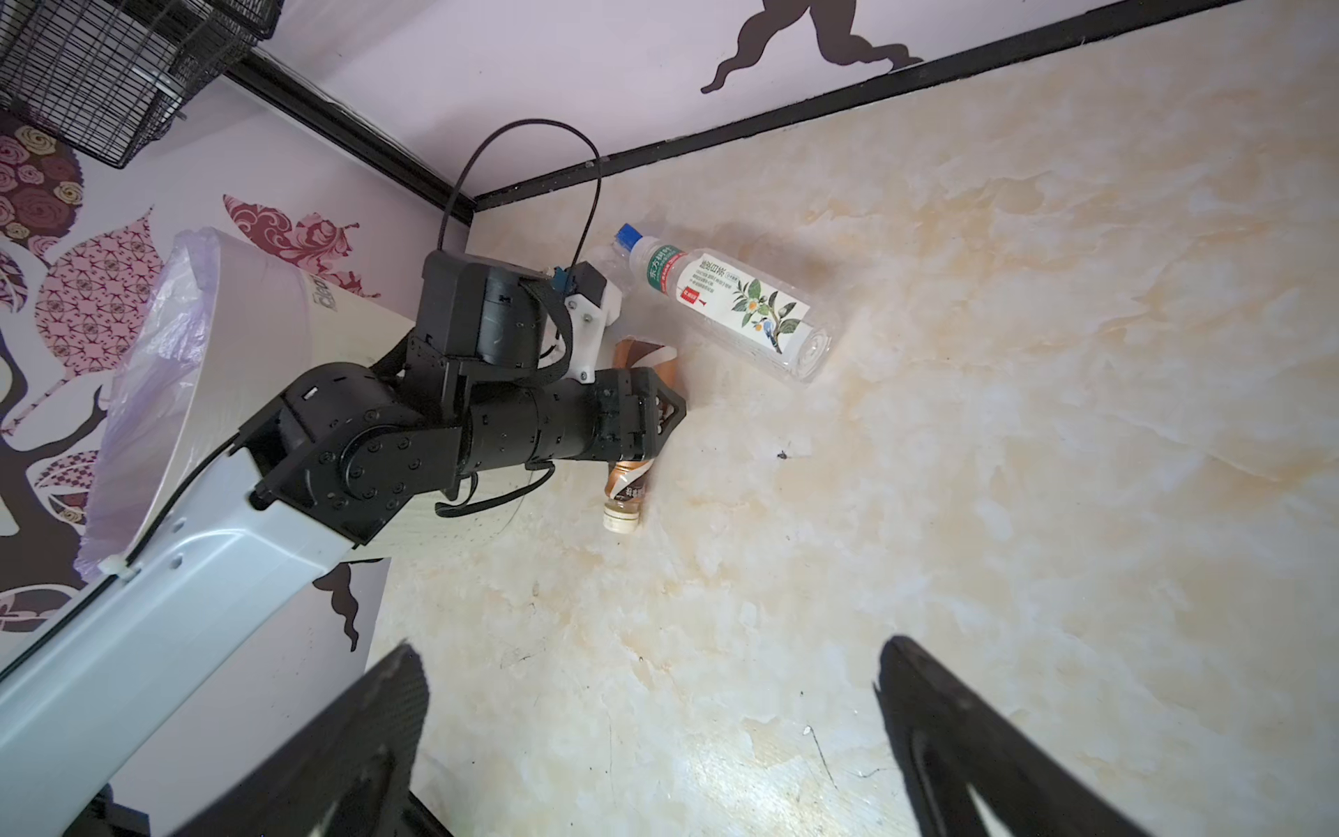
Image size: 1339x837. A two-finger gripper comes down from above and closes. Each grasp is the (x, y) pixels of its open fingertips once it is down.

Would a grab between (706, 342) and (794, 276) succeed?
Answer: Yes

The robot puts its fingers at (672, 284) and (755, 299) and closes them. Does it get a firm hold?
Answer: No

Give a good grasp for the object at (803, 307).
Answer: [[697, 335], [744, 257]]

